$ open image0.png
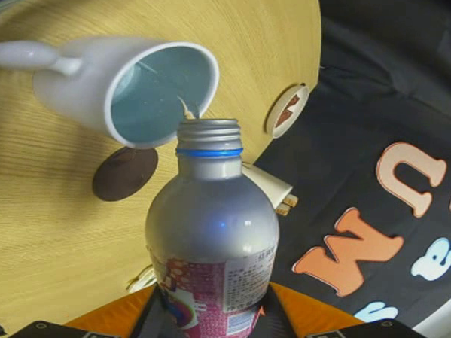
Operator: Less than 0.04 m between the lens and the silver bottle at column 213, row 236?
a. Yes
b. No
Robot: b.
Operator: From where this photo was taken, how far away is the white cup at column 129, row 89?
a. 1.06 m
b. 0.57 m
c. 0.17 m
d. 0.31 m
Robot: c.
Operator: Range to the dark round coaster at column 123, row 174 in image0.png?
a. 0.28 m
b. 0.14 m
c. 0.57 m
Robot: a.
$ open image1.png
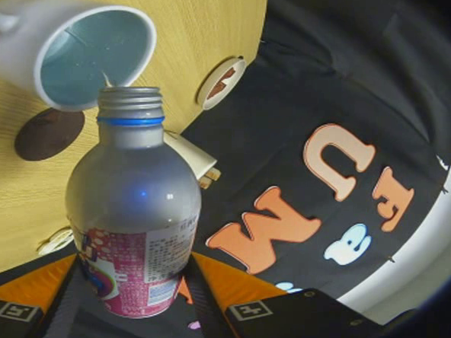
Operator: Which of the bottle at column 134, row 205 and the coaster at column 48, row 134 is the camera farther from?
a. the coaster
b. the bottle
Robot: a.
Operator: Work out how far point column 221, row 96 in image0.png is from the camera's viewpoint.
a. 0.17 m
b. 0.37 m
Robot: b.
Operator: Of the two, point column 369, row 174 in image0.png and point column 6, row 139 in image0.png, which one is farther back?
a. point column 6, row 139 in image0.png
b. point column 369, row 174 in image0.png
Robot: b.
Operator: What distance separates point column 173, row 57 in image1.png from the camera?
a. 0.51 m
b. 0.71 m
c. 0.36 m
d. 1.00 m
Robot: c.
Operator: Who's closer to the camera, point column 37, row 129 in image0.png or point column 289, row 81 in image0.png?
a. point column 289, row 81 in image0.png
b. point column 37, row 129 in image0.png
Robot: b.
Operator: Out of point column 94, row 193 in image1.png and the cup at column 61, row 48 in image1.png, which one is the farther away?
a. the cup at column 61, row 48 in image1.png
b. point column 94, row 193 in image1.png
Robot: a.
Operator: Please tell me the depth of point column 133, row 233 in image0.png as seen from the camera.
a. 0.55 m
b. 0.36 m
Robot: b.
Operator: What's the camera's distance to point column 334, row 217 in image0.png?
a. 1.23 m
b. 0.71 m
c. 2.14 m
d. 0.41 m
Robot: b.
